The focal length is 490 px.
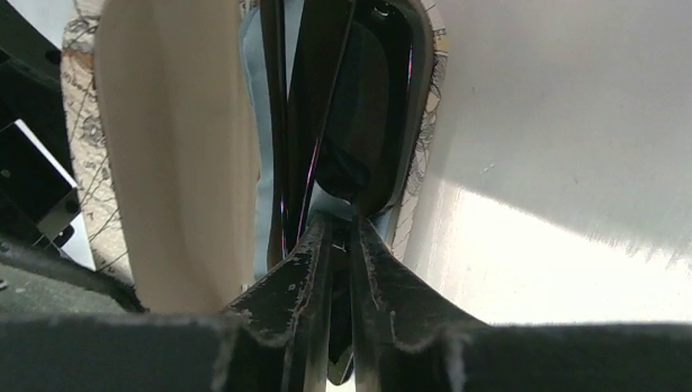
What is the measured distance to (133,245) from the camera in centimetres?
11.5

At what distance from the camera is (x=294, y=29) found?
5.06 inches

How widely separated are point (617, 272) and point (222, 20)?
126 mm

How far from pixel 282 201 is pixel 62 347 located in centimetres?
11.5

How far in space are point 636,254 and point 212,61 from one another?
0.123 meters

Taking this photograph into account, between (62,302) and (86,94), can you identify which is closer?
(86,94)

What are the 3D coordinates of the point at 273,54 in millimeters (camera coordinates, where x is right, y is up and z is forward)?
(-20, 38, 130)

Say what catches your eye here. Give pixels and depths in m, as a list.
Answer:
- cloth (266,193): 0.151 m
- sunglasses (321,89): 0.129 m
- cream-lined lid (169,123): 0.119 m

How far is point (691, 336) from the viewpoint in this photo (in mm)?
34

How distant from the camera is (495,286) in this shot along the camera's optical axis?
0.520ft

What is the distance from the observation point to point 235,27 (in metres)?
0.132

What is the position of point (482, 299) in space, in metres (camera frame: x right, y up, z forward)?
(0.046, -0.034, 0.164)

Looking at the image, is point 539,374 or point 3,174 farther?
point 3,174

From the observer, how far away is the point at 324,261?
0.350 feet

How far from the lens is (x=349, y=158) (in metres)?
0.137

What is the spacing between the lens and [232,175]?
0.151 m

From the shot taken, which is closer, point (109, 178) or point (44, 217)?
point (109, 178)

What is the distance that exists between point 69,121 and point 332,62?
63 mm
